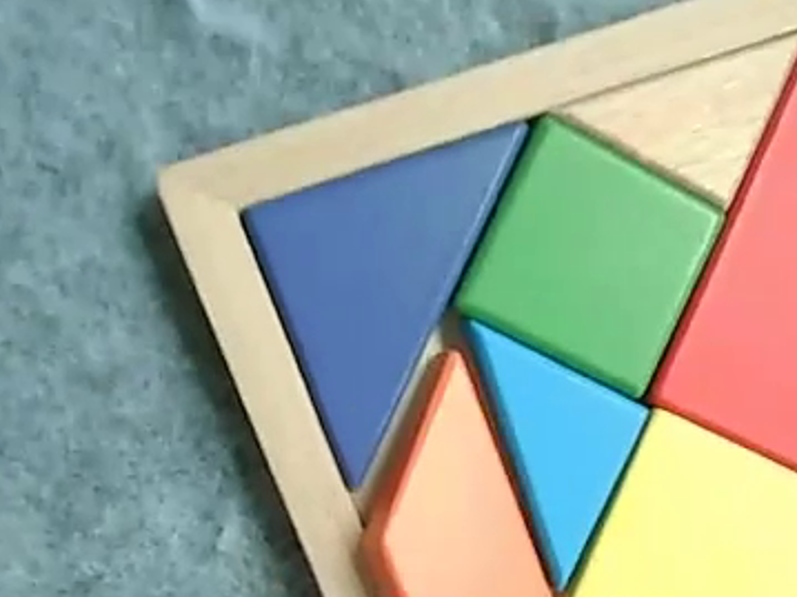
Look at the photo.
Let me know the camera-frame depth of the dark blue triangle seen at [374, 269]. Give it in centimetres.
~16.0 cm.

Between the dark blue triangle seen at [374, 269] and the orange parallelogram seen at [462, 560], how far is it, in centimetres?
~4.9 cm.

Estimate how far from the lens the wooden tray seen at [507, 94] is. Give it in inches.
~6.4 in.

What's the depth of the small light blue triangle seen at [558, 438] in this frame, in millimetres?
~166 mm.

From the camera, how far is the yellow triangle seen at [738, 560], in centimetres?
~17.4 cm.

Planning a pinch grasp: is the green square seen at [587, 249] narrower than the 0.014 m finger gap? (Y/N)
N.

